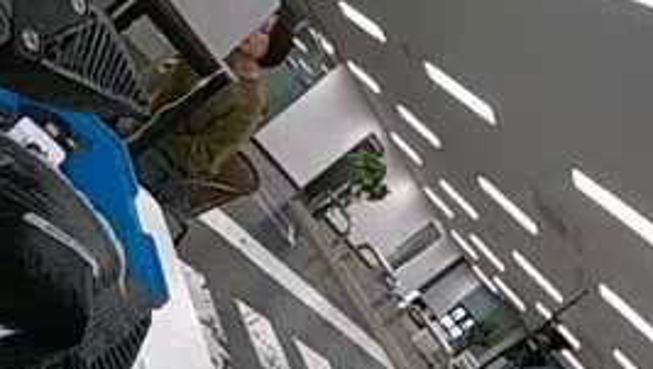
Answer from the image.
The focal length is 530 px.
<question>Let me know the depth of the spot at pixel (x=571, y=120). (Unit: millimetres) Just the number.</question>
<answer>4209</answer>
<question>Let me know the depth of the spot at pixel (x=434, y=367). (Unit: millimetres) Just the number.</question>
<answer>6976</answer>
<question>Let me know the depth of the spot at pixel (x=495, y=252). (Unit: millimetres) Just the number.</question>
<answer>7560</answer>
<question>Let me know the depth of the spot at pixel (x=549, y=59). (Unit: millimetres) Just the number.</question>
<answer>3942</answer>
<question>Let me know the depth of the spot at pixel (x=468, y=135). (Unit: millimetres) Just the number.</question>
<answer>6619</answer>
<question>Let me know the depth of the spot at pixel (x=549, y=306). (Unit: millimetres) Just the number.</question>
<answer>7142</answer>
